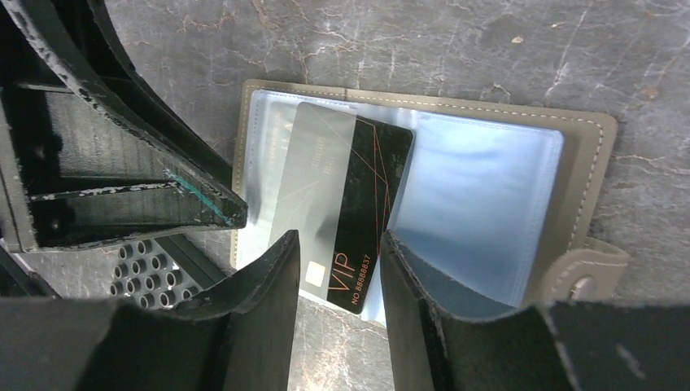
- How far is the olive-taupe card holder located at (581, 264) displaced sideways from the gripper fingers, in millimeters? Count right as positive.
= 75
